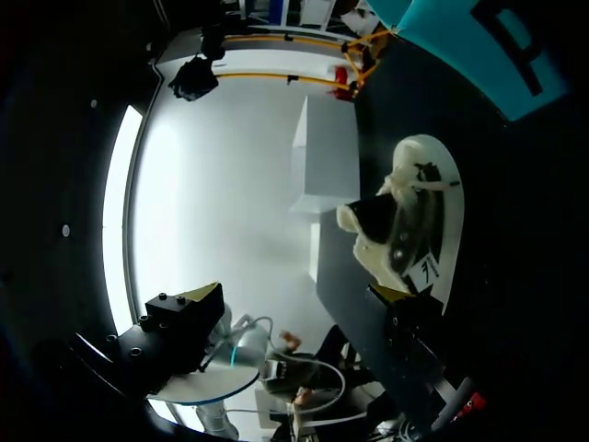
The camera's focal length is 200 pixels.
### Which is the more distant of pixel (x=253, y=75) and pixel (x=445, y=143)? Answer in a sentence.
Of pixel (x=253, y=75) and pixel (x=445, y=143), the more distant from the viewpoint is pixel (x=253, y=75).

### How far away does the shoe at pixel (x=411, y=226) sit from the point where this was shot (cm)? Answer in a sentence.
The distance between the camera and the shoe at pixel (x=411, y=226) comes out to 17.1 centimetres.

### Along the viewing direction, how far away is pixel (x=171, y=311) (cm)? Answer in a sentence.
Pixel (x=171, y=311) has a depth from the camera of 6.1 centimetres.

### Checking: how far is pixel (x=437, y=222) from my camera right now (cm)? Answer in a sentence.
Relative to the camera, pixel (x=437, y=222) sits at a depth of 16.7 centimetres.

